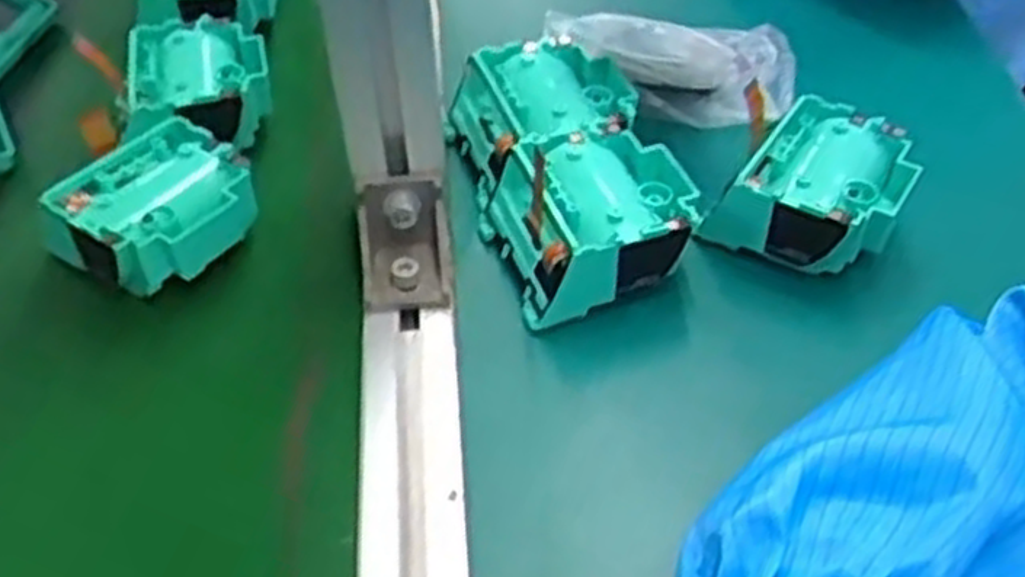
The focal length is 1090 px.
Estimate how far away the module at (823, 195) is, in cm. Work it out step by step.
Edges: (853, 108), (775, 263)
True size ≈ 7.6 cm
Size in the image = √((853 − 775)² + (263 − 108)²) = 174 px
Depth = focal length × true size / size in the image = 1090 × 7.6 / 174 = 47.6 cm
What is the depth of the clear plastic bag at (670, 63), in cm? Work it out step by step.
Edges: (543, 36), (793, 53)
True size ≈ 12.8 cm
Size in the image = √((793 − 543)² + (53 − 36)²) = 251 px
Depth = focal length × true size / size in the image = 1090 × 12.8 / 251 = 55.6 cm
